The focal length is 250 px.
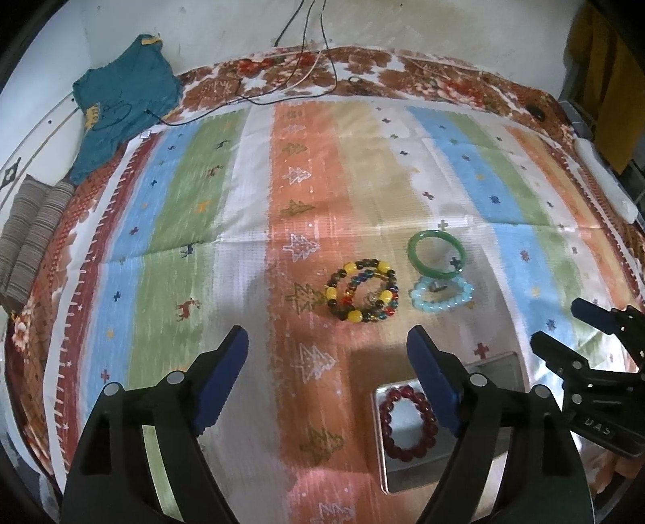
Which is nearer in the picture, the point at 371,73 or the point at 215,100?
the point at 215,100

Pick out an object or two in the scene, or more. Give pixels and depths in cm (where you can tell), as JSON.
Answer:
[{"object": "green bangle", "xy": [437, 254]}, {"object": "silver tin", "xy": [500, 365], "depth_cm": 17.5}, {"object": "multicoloured bead bracelet", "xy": [363, 296]}, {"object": "yellow garment", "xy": [613, 81]}, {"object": "light blue bead bracelet", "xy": [442, 294]}, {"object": "dark red bead bracelet", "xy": [409, 423]}]

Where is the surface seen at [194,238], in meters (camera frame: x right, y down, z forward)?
(-0.176, -0.037, 0.296)

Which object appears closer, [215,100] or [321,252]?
[321,252]

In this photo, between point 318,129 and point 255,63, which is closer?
point 318,129

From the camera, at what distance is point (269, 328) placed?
24.0 cm

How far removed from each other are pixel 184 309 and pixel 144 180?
0.314 metres

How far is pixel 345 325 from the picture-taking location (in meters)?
0.249

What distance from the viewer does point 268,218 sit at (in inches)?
12.37

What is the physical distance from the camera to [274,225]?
0.308 m

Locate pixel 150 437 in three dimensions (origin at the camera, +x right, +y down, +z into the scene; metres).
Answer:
(-0.189, 0.185, 0.166)

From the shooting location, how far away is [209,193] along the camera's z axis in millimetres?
339

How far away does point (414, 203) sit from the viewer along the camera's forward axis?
1.081 feet

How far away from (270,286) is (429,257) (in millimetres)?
193

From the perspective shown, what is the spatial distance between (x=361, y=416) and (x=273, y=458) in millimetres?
91

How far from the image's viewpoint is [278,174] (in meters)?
0.357

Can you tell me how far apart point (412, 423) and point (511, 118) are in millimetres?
931

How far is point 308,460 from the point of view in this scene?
17.0 centimetres
